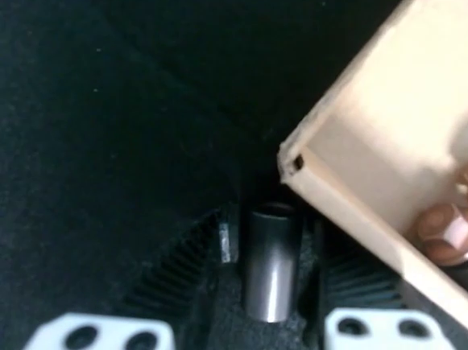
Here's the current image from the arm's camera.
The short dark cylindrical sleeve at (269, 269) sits 108 mm from the camera.
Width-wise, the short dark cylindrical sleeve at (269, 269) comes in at 16 mm.
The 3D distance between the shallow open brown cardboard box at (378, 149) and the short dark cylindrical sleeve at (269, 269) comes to 53 mm.
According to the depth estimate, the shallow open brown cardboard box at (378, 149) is 122 mm from the camera.
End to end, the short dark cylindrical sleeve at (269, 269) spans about 37 mm.
